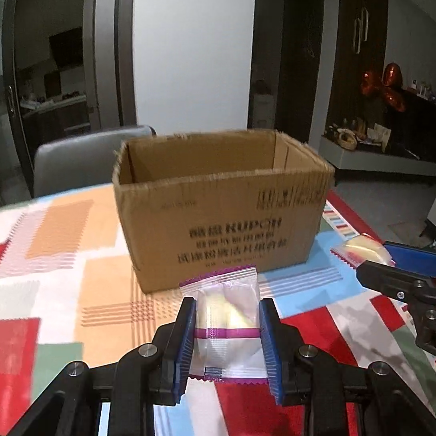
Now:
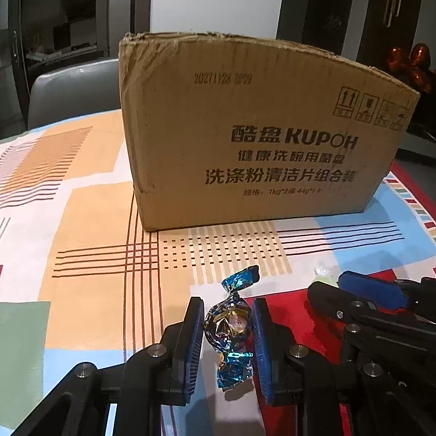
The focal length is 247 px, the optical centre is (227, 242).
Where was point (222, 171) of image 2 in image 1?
[188, 254]
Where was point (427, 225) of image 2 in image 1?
hidden
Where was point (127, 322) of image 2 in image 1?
hidden
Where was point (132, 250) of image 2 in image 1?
[135, 306]
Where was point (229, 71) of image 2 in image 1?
[181, 200]
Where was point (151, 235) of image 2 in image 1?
[147, 295]
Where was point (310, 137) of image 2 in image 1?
[243, 226]
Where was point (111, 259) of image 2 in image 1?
[122, 312]
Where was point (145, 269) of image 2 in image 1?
[145, 319]
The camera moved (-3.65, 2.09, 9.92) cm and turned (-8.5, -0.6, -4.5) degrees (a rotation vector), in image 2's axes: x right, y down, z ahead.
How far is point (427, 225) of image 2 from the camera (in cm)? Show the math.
Match in image 1: hidden, so can't triangulate
Estimated depth: about 25.3 cm
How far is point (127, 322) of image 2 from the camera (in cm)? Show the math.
Match in image 1: hidden, so can't triangulate
Estimated depth: about 15.2 cm
